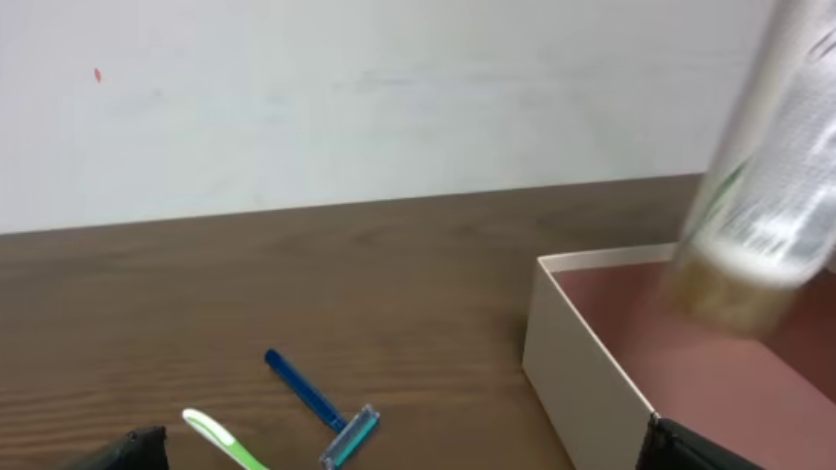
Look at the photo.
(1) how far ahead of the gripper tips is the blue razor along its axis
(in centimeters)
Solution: In the gripper's forward direction, the gap from the tips to the blue razor measures 15.9 centimetres.
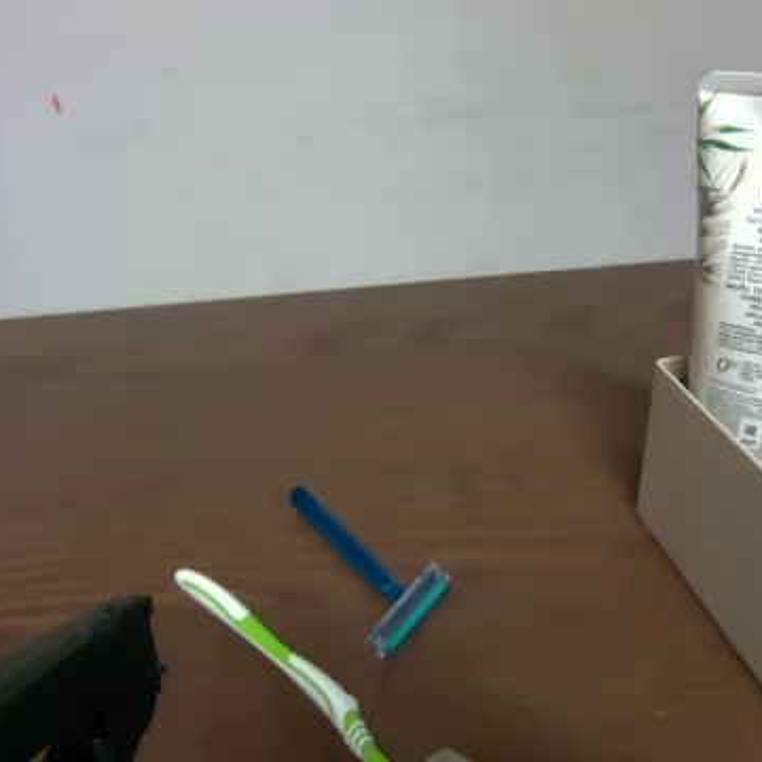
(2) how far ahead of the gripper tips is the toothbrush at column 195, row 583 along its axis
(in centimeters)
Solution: In the gripper's forward direction, the gap from the tips to the toothbrush at column 195, row 583 measures 16.7 centimetres.
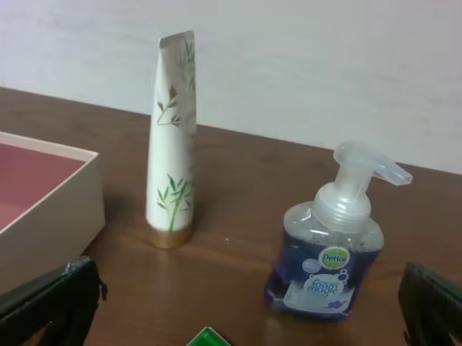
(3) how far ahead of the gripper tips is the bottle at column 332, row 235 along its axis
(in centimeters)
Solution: In the gripper's forward direction, the gap from the tips to the bottle at column 332, row 235 measures 12.0 centimetres.
